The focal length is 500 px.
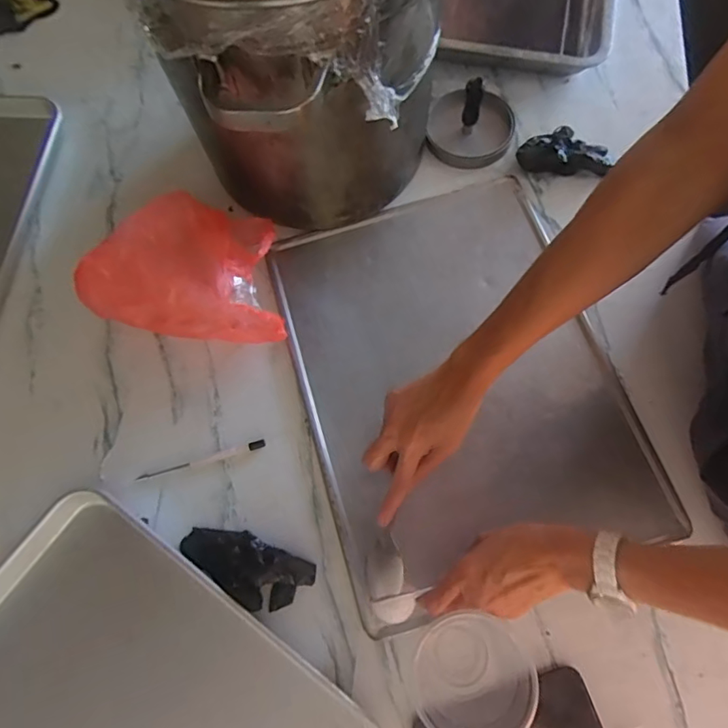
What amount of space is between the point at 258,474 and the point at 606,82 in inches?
26.96

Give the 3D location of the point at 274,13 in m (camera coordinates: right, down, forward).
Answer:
(-0.062, -0.245, 0.348)

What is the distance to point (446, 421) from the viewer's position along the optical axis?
43.6 cm

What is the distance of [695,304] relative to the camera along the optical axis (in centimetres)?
53.8

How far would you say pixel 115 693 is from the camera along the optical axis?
0.48 meters

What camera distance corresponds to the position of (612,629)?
1.526 ft

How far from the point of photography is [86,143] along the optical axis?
694 mm

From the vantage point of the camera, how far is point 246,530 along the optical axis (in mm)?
508

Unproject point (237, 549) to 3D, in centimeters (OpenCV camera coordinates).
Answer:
(-12.5, 18.4, 49.3)

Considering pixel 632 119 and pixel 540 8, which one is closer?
pixel 632 119

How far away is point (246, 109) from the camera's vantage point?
1.238ft

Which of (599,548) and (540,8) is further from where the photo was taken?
(540,8)

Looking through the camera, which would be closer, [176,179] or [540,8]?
[176,179]

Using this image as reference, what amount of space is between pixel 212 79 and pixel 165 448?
365mm

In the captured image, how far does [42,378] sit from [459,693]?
55.0cm

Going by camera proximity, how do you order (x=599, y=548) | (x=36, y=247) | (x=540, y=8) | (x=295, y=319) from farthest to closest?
(x=540, y=8), (x=36, y=247), (x=295, y=319), (x=599, y=548)

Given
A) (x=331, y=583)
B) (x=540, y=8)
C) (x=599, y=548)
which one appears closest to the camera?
(x=599, y=548)

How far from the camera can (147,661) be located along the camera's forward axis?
19.72 inches

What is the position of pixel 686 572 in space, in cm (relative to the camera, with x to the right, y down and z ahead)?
(21.7, 14.0, 33.5)

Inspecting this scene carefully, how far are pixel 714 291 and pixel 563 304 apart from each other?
0.18 meters

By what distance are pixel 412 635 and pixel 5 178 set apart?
806 millimetres

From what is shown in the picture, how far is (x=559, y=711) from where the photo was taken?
17.47 inches

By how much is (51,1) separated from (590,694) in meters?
1.16
